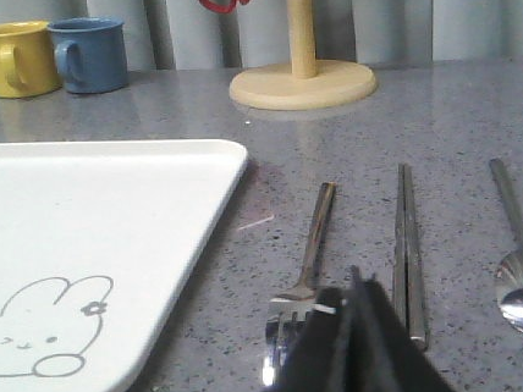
Question: Could you work out how far sideways the hand needs to shift to line up with the white plate at [81, 236]?
Answer: Left 15.4 cm.

Question: tool tip to the fork at [292, 305], distance please
Answer: 15.8 cm.

Question: How much more must the gripper move forward for its fingers to be level with the white plate at [81, 236]?
Answer: 21.1 cm.

